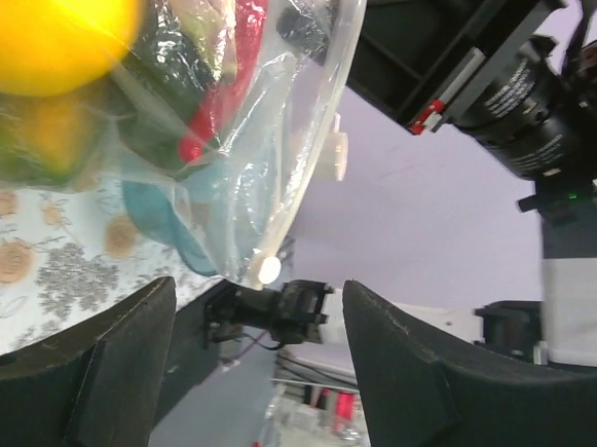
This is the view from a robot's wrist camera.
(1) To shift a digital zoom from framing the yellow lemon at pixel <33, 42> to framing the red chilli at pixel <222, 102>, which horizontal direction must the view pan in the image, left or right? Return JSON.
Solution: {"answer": "right"}
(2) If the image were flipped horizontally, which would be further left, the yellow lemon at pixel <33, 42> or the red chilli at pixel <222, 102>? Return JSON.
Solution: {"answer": "the red chilli"}
